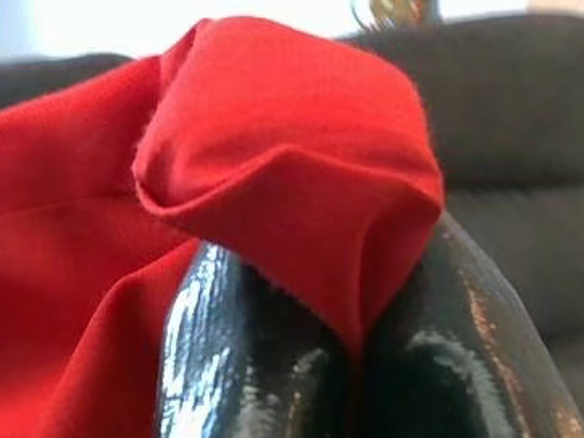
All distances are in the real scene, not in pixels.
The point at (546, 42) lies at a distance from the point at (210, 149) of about 876 mm.
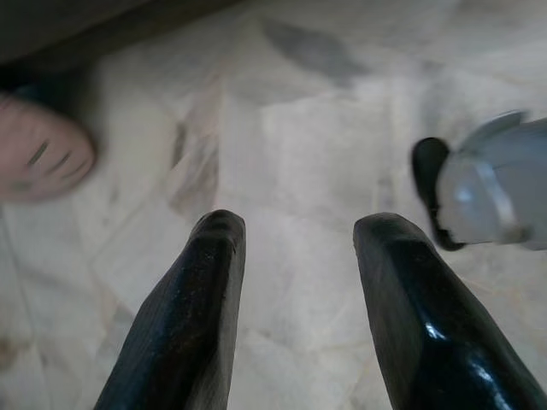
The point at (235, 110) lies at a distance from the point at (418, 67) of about 357 mm.
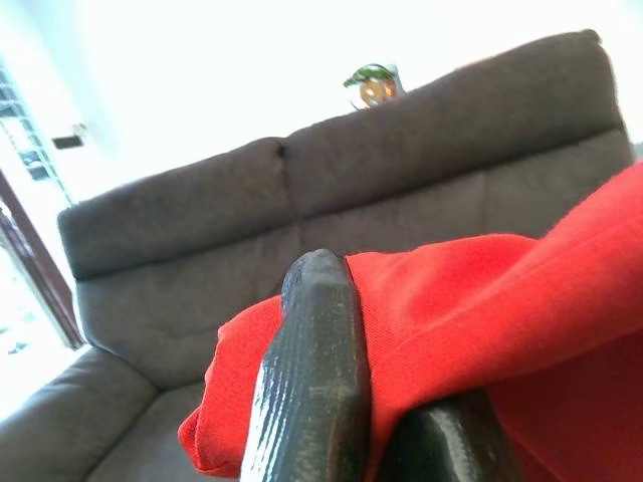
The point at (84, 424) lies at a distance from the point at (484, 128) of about 1062 mm.
